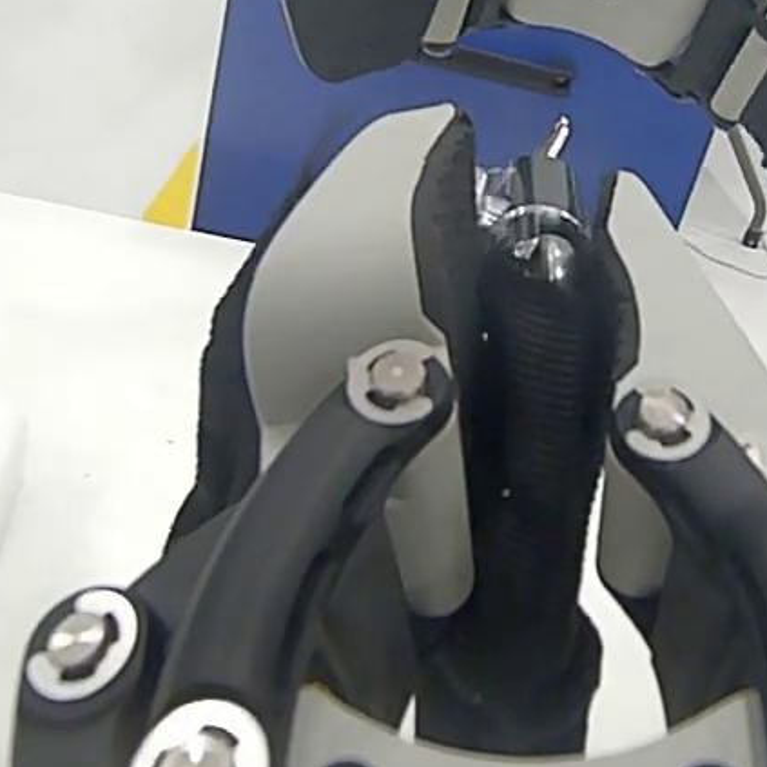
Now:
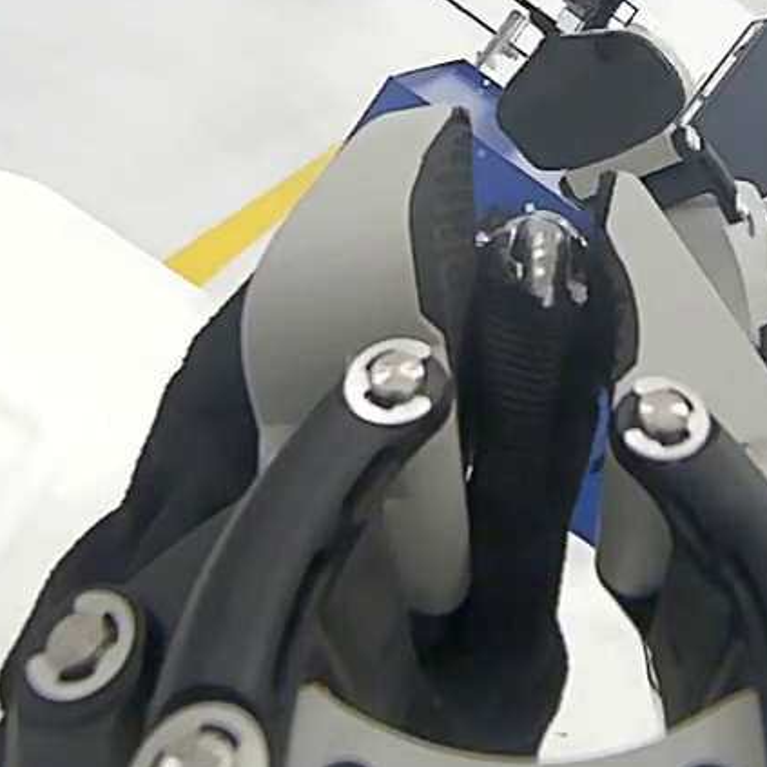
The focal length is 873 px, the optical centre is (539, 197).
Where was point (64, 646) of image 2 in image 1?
on the gripper
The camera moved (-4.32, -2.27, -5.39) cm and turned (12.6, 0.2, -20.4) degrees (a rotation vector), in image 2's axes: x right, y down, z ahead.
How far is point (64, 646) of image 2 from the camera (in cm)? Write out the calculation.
In image 1: it moves with the camera, so can't triangulate
Estimated depth ≈ 6.8 cm
